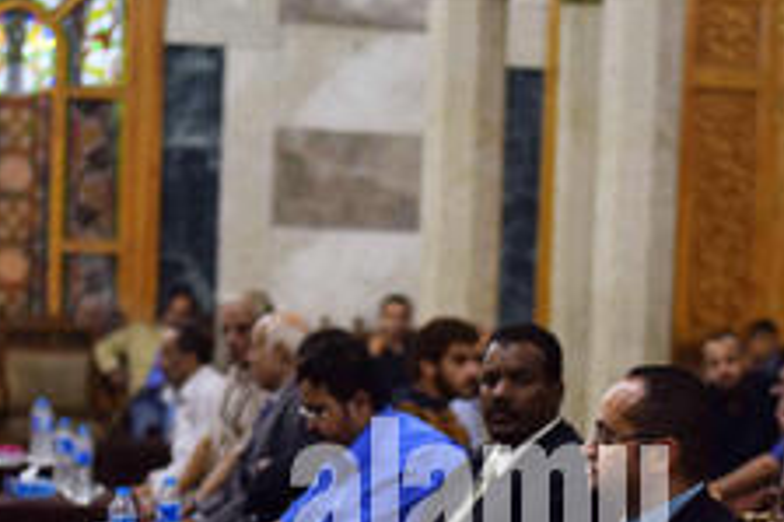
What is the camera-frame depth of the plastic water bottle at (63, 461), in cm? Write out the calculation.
Opposite edges: (64, 417), (63, 495)
Real size parallel to the image plane ≈ 28.2 cm
Apparent size = √((64 − 63)² + (495 − 417)²) = 78 px
Focal length ≈ 2240 px
Distance = focal length × real size / apparent size = 2240 × 28.2 / 78 = 809.8 cm
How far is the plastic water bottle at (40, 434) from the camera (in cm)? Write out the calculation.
Opposite edges: (42, 395), (41, 464)
Real size parallel to the image plane ≈ 29.0 cm
Apparent size = √((42 − 41)² + (464 − 395)²) = 69 px
Distance = focal length × real size / apparent size = 2240 × 29.0 / 69 = 941.4 cm
